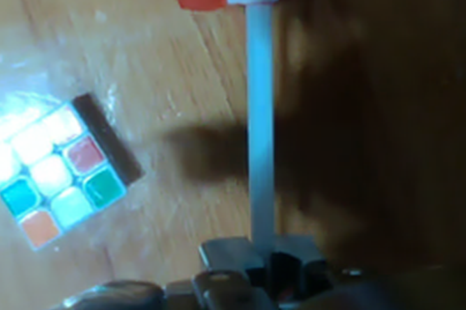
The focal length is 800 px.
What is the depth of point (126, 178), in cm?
44.6
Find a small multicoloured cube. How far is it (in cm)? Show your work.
Position in the image: (48, 168)
Opposite edges: (6, 203), (100, 144)
Size in the image = sqrt((100 - 6)^2 + (203 - 144)^2) = 111 px
Real size: about 5.4 cm
Depth = focal length * real size / size in the image = 800 * 5.4 / 111 = 38.9 cm
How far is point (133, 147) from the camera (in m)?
0.446
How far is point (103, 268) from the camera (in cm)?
44.6
